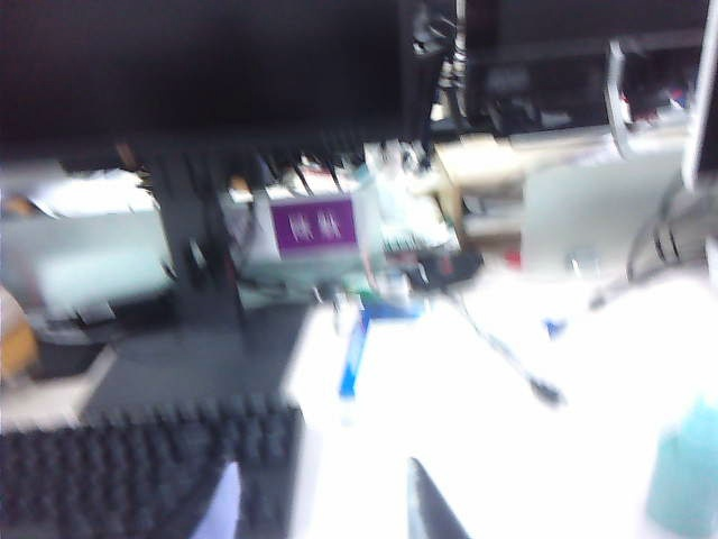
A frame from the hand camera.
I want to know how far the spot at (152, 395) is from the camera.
Somewhere near 55.3 centimeters.
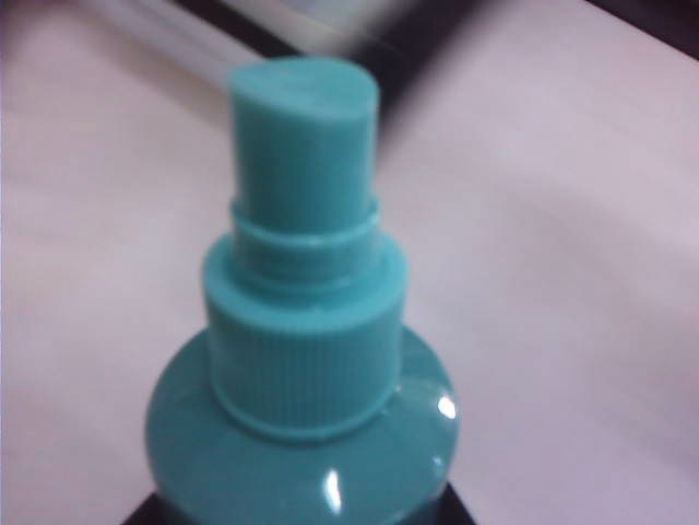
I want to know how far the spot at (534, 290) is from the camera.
Somewhere near 28.2 centimeters.
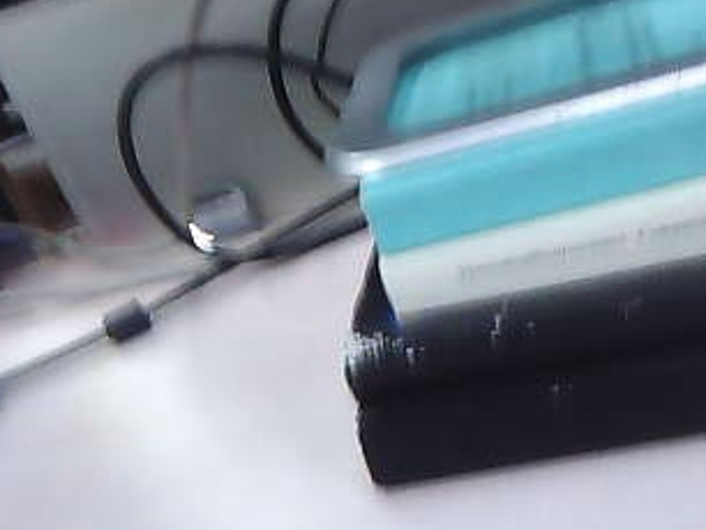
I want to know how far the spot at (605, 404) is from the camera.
Somewhere near 33.5 centimeters.
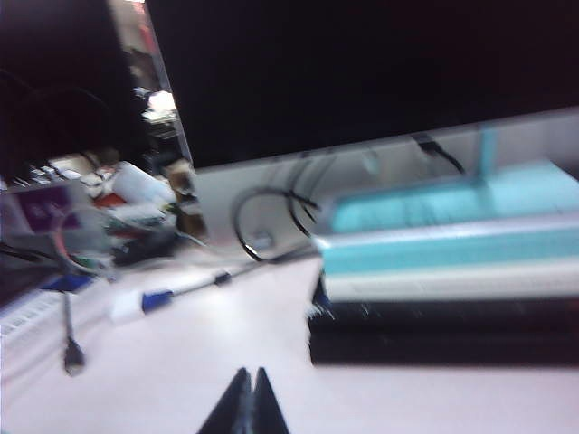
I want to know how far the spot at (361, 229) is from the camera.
Somewhere near 41.1 centimeters.
